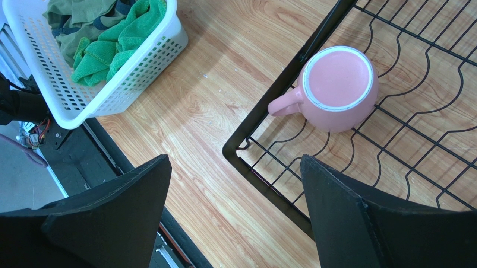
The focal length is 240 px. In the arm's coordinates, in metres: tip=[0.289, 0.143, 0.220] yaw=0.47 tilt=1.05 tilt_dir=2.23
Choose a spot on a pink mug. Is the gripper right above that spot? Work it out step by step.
Pink mug: pixel (338, 86)
Spot straight below the gripper: (281, 163)
Offset right in the image ≈ 0.069 m
Offset up in the image ≈ 0.064 m
Image right, in the arm's axes = (cos(yaw), sin(yaw)) = (cos(0.47), sin(0.47)) = (0.892, 0.453)
Image up, in the arm's axes = (-sin(yaw), cos(yaw)) = (-0.453, 0.892)
Move = offset right × image right + offset up × image up = 0.069 × (0.892, 0.453) + 0.064 × (-0.453, 0.892) = (0.033, 0.088) m
Target = tip + move = (0.289, 0.143) + (0.033, 0.088) = (0.322, 0.231) m
Distance to move = √(0.033² + 0.088²) = 0.094 m
Lined up (within 0.02 m)? 0.094 ≥ 0.02, so no
